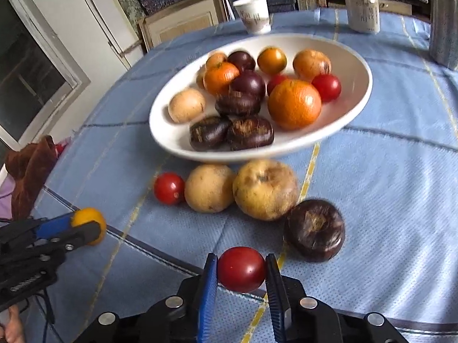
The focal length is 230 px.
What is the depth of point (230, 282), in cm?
11.1
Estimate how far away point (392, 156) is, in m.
0.162
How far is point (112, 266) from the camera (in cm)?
19.4
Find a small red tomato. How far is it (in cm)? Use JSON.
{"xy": [241, 268], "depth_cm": 11.0}
